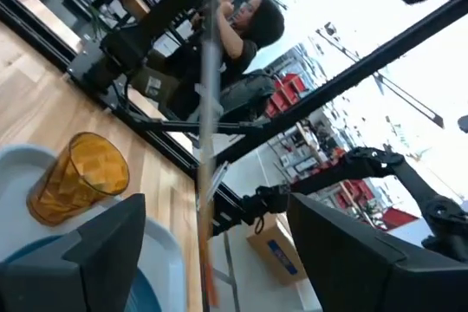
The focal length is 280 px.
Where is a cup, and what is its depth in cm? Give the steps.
Pixel: (89, 151)
Edges: (49, 224), (113, 145)
Size in pixels = sqrt((113 - 49)**2 + (224 - 145)**2) = 102 px
Real size ~ 13.6 cm
Distance = focal length * real size / size in pixels = 280 * 13.6 / 102 = 37.3 cm
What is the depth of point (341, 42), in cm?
471.5
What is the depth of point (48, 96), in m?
0.509
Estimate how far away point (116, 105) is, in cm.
63.9
